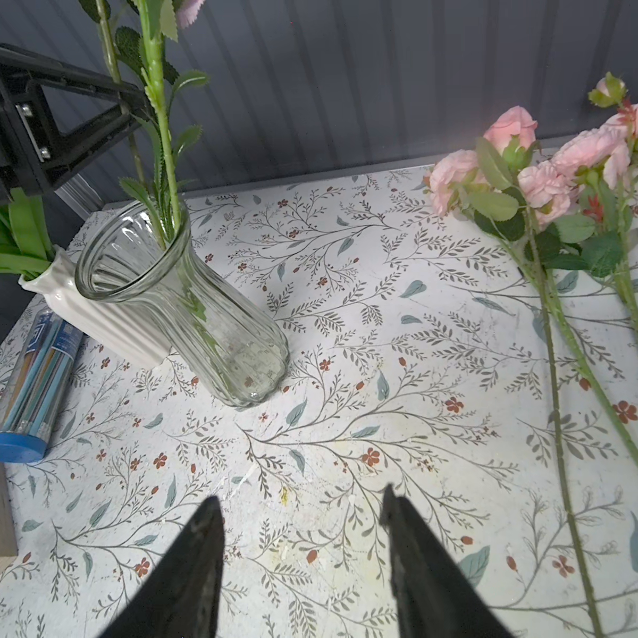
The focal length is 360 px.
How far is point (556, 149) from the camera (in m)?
0.450
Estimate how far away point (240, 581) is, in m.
0.321
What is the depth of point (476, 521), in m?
0.286
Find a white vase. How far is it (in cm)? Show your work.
Pixel: (117, 324)
Edges: (45, 271), (164, 358)
Size in the image = √((164 - 45)² + (358 - 271)²) = 147 px
Actual size ≈ 17.3 cm
Depth = focal length × actual size / size in the image = 360 × 17.3 / 147 = 42.4 cm
